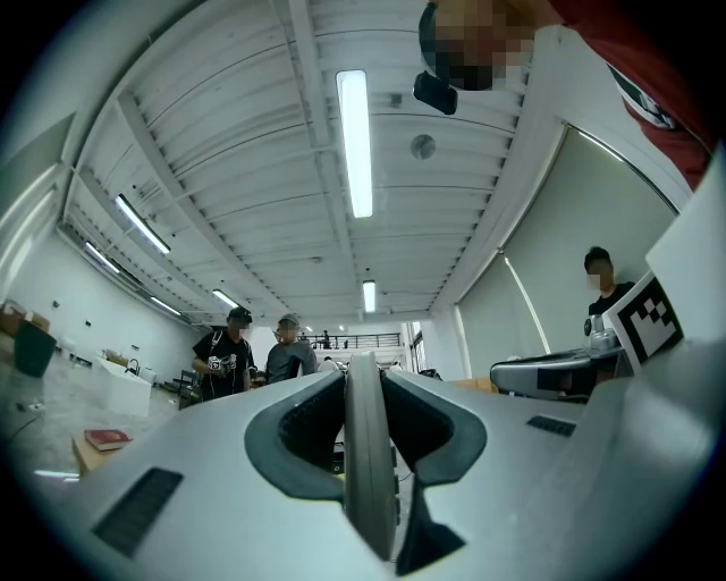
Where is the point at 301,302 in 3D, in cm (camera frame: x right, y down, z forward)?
(-153.5, 35.7, 420.1)

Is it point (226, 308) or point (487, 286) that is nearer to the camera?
point (487, 286)

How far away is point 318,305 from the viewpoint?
438.9cm

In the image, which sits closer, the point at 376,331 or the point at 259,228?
the point at 259,228

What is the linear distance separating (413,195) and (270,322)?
4423mm

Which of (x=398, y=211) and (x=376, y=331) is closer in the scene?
(x=398, y=211)

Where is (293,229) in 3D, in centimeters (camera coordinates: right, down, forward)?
(-97.4, -83.3, 227.7)

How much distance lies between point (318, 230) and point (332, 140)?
4.029 feet

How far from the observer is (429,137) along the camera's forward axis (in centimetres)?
105.5

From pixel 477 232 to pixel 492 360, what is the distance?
7.254 feet

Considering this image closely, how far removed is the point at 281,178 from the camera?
163.2cm

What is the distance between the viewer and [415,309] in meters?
4.547

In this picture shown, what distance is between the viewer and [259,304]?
4130mm

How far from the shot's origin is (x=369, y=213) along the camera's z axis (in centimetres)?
166.8

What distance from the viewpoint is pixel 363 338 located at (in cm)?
461.8

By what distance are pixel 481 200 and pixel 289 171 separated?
2407 millimetres

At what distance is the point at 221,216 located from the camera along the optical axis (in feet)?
6.295
